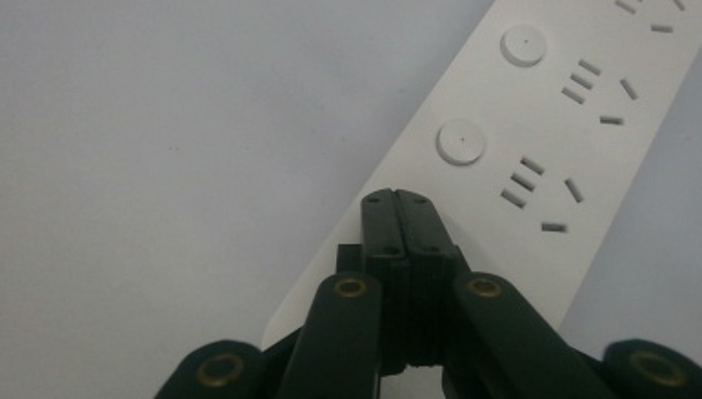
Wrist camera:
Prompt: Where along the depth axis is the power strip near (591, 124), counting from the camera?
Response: 4.9 inches

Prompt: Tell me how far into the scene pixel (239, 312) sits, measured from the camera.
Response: 5.3 inches

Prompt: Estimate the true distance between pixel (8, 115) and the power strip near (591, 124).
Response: 8.2 inches

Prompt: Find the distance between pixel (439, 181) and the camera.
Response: 4.6 inches

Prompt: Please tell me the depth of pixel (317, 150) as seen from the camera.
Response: 6.0 inches

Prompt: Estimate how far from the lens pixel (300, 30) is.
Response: 6.5 inches

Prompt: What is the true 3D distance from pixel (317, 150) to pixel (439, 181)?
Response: 2.1 inches

